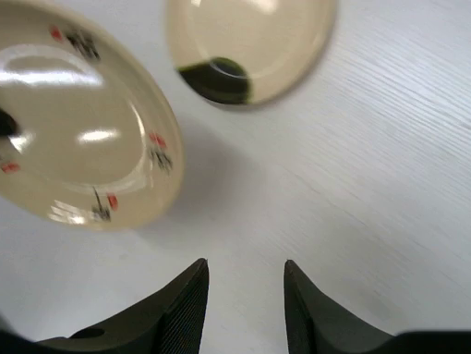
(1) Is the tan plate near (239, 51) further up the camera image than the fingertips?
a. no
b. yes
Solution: b
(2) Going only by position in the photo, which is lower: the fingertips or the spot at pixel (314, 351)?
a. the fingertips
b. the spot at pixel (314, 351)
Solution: b
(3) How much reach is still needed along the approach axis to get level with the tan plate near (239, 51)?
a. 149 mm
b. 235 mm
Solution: b
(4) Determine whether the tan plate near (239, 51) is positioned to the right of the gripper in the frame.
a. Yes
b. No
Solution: b
